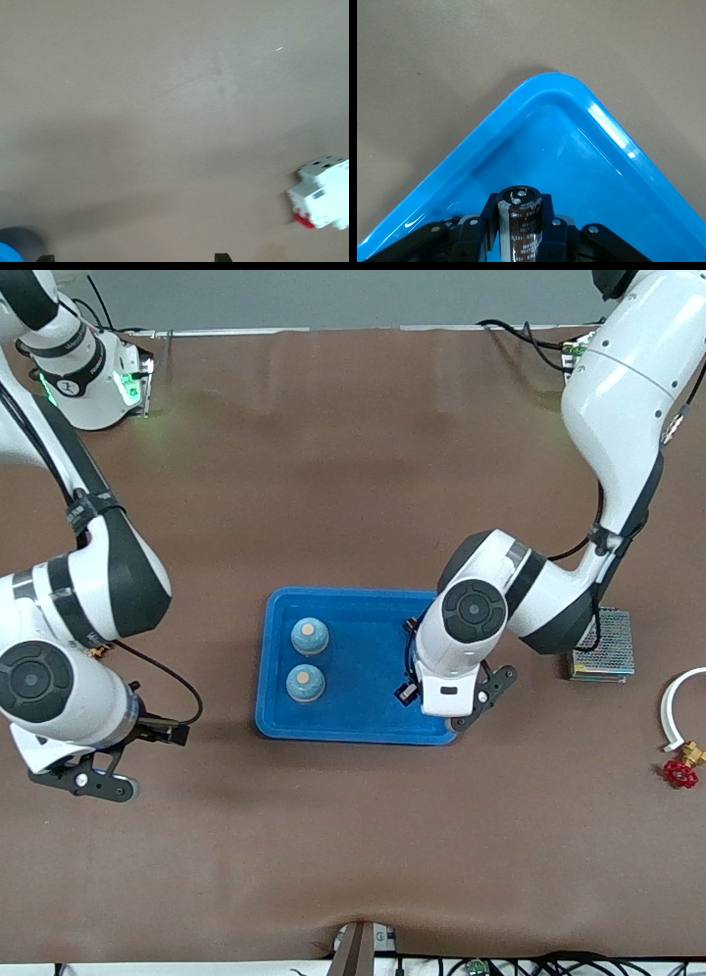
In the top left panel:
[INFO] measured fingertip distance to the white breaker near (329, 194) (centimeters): 25.4
